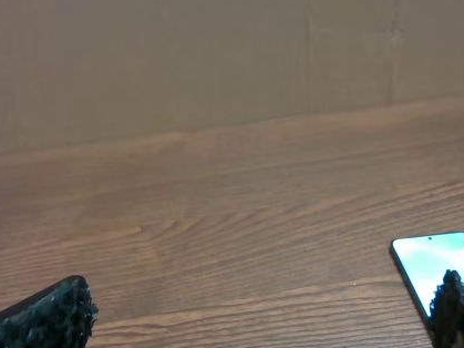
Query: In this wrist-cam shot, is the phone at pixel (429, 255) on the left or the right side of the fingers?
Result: right
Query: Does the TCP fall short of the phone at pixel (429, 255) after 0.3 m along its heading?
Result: no
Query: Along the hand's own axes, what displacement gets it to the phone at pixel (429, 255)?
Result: 0.141 m to the right, 0.134 m down, 0.179 m forward
